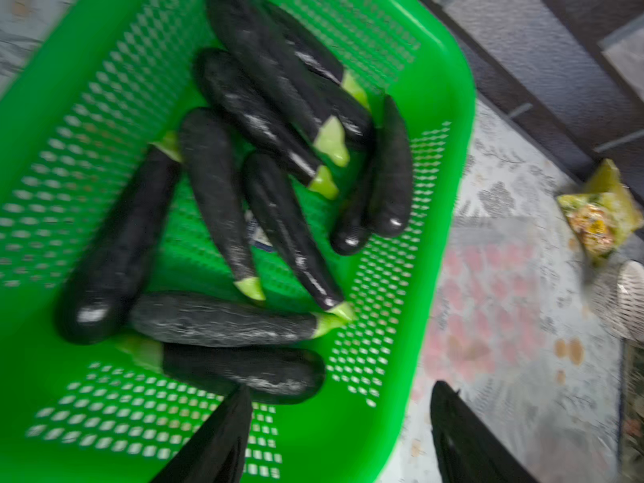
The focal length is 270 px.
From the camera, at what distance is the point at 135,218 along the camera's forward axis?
200 millimetres

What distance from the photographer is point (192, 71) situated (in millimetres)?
225

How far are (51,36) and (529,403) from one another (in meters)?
0.562

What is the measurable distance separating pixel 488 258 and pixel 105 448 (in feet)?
1.340

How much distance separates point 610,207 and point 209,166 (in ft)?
1.830

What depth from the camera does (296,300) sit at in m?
0.263

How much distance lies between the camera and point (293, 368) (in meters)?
0.220

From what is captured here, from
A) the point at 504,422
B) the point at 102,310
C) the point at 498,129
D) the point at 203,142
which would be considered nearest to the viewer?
the point at 102,310

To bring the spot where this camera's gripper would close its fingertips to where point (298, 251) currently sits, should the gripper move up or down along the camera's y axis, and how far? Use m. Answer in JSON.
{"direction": "up", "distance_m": 0.042}

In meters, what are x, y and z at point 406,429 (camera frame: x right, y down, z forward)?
(0.093, 0.191, 0.292)

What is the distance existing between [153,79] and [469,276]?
0.377 meters

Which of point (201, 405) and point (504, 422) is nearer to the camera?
point (201, 405)

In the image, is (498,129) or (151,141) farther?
(498,129)

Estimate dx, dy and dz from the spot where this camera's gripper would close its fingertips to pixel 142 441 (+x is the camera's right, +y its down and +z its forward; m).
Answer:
(-0.108, 0.057, 0.066)

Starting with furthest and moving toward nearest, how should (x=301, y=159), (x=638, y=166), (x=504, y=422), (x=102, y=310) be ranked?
(x=638, y=166) → (x=504, y=422) → (x=301, y=159) → (x=102, y=310)

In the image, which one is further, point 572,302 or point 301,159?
point 572,302

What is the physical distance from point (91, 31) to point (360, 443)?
278mm

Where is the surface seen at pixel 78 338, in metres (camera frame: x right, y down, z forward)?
(-0.153, 0.057, 0.181)

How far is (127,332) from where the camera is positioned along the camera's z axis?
0.208m

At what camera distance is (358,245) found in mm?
247

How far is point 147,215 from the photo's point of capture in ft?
0.670

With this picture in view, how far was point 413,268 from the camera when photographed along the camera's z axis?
0.680 ft

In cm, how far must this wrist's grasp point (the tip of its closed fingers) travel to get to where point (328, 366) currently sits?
15.4

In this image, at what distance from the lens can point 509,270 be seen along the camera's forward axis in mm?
371

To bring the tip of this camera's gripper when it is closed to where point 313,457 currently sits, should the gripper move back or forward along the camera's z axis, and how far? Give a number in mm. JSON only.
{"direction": "forward", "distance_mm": 87}

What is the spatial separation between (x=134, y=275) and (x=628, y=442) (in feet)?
2.377

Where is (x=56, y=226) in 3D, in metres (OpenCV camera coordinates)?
(-0.158, -0.009, 0.172)
